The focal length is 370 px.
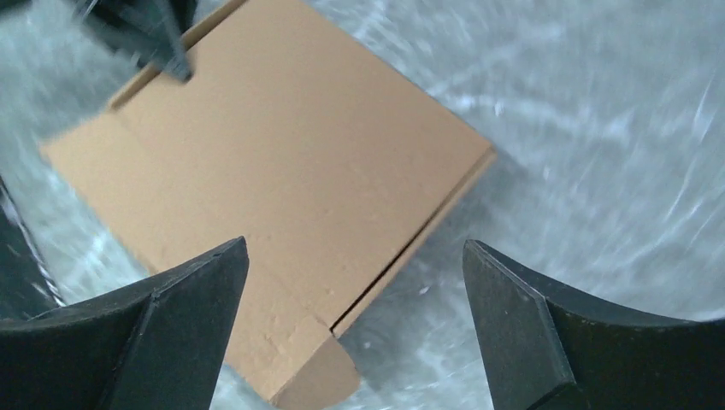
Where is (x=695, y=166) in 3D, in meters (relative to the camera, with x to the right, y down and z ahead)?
(0.284, -0.032, 0.320)

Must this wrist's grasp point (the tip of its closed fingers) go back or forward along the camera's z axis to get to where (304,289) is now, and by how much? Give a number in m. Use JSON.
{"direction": "forward", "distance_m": 0.105}

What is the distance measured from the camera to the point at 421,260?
0.330 m

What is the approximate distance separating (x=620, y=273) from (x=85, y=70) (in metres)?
0.609

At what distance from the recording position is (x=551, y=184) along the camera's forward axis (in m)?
0.332

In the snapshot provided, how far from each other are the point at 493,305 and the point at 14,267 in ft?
1.606

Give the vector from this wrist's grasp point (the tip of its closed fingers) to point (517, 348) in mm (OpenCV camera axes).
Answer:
(44, 19, -54)

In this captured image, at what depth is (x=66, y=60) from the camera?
1.484 ft

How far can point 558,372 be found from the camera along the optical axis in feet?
0.246

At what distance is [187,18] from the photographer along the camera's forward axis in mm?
371

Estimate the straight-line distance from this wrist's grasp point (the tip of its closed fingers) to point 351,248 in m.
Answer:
0.115

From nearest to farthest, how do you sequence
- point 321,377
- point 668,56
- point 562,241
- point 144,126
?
point 321,377
point 144,126
point 562,241
point 668,56

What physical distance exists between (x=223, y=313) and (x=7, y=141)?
0.495 m

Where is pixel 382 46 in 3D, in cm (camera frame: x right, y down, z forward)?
(1.4, -16.7, 39.5)

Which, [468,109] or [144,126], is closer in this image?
[144,126]

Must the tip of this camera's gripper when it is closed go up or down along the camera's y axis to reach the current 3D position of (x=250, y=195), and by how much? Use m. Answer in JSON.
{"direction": "up", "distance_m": 0.025}

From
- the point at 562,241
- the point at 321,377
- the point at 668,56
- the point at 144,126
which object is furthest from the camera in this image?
the point at 668,56

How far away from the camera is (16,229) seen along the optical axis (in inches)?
15.59

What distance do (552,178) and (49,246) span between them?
1.672 feet

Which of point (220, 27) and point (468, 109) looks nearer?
point (220, 27)

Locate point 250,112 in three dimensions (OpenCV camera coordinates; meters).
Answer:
(-0.095, -0.073, 0.298)

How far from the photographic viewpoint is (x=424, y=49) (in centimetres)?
38.7

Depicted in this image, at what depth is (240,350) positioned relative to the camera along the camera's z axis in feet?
0.782

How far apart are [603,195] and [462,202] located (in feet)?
0.398

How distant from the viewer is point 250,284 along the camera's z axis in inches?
10.05

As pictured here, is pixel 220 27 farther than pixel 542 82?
No

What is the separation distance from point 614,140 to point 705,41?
0.445 feet
